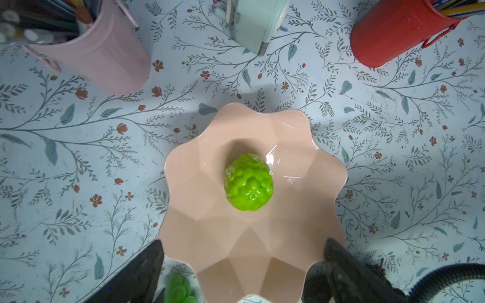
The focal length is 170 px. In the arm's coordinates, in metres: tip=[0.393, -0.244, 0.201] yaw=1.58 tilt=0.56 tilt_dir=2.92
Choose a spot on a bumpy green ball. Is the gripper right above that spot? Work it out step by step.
Bumpy green ball: pixel (248, 180)
Spot straight below the gripper: (224, 196)
Error right in the picture ≈ 0.025 m
Error up in the picture ≈ 0.028 m
Picture right, in the arm's axes = (cos(yaw), sin(yaw)) = (cos(1.58), sin(1.58)) = (-0.009, 1.000)
Picture up, in the arm's axes = (-sin(yaw), cos(yaw)) = (-1.000, -0.009)
Move = error right × picture right + error up × picture up = 0.025 × (-0.009, 1.000) + 0.028 × (-1.000, -0.009) = (-0.028, 0.025) m
New position = tip + move = (0.393, -0.244) + (-0.028, 0.025) = (0.365, -0.219) m
Length of the move = √((-0.028)² + 0.025²) = 0.038 m
Lined up (within 0.02 m)? 0.038 ≥ 0.02, so no
